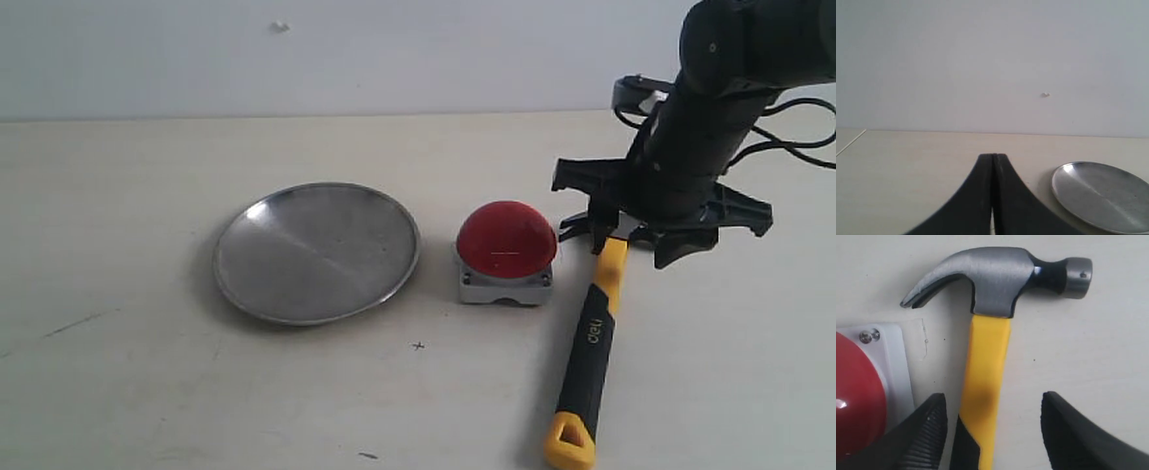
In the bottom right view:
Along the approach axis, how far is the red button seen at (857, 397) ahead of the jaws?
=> Roughly 9 mm
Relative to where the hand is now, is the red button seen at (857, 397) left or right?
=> Left
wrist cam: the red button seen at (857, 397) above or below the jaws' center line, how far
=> Up: 3 mm
